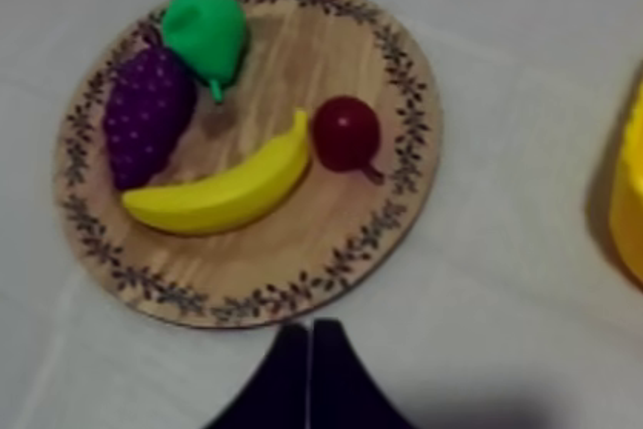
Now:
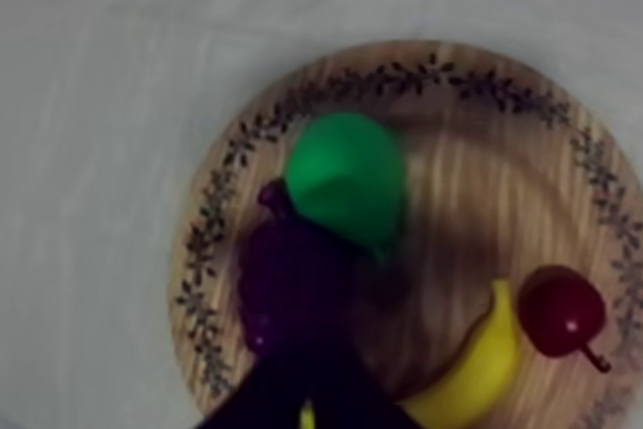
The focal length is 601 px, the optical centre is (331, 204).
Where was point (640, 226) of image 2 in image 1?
[423, 86]
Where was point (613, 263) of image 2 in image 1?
[397, 111]
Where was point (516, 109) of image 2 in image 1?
[337, 13]
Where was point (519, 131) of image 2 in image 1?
[337, 26]
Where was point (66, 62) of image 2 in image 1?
out of view
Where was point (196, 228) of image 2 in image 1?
[99, 72]
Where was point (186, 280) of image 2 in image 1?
[80, 104]
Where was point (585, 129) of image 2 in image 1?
[386, 26]
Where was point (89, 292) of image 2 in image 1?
[9, 122]
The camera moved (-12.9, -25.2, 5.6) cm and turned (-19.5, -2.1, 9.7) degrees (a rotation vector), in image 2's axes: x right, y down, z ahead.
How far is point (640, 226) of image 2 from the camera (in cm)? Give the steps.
Match in image 1: (423, 86)
Lens distortion: too large to triangulate
Depth by eye ~ 32.3 cm
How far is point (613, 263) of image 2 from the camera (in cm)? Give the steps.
Match in image 1: (397, 111)
Lens distortion: too large to triangulate
Depth by eye ~ 32.8 cm
